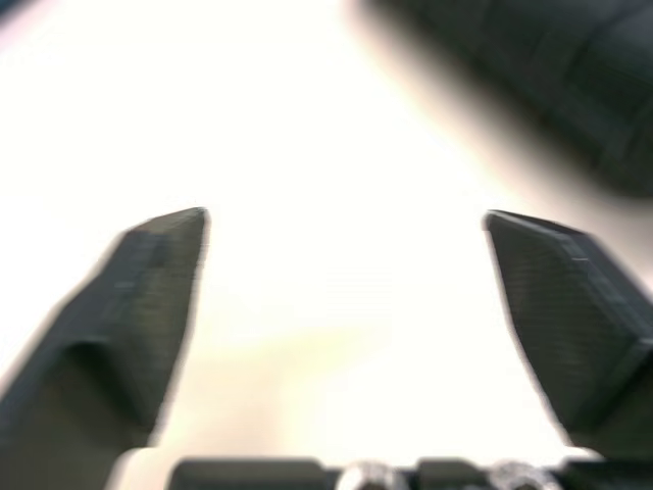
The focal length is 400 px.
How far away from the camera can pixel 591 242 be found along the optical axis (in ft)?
0.224

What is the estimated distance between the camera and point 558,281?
0.069m

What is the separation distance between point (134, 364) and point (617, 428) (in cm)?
7.4

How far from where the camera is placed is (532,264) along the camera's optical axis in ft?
0.256

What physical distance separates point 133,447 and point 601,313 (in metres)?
0.078

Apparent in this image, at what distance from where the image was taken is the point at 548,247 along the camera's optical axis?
0.072 m

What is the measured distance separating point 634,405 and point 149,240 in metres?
0.080

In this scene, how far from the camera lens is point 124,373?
2.32 inches

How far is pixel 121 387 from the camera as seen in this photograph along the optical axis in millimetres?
59

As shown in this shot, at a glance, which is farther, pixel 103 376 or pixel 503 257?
pixel 503 257

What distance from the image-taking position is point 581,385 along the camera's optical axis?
0.064 metres

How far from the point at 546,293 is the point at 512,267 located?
14 millimetres

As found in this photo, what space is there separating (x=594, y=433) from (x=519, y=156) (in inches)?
6.74

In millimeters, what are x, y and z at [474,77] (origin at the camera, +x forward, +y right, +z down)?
(233, 87, -98)

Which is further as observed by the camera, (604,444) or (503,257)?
(503,257)

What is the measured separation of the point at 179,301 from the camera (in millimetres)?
78

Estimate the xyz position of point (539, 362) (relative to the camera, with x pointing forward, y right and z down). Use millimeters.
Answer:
(75, 40, 22)

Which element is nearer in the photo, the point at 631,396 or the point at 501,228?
the point at 631,396

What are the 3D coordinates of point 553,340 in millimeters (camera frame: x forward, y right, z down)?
(71, 40, 17)

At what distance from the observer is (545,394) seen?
0.073 m
